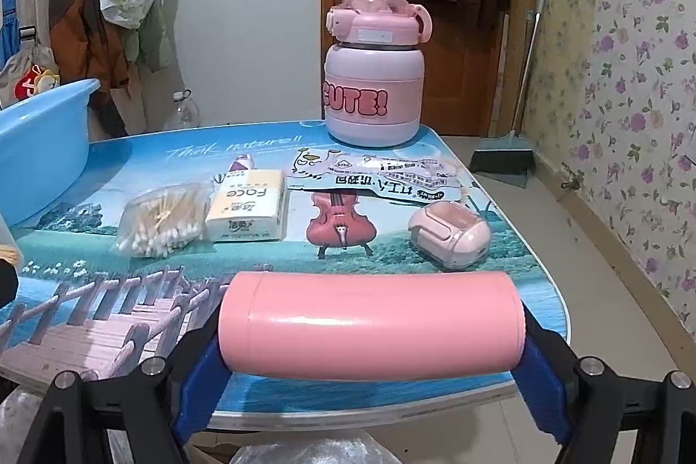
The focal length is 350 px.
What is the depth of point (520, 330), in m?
0.085
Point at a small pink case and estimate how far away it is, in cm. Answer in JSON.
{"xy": [447, 230], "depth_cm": 18.9}
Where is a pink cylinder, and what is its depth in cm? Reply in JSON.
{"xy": [284, 325], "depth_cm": 8.4}
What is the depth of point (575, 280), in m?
0.924
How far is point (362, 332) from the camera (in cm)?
8.4
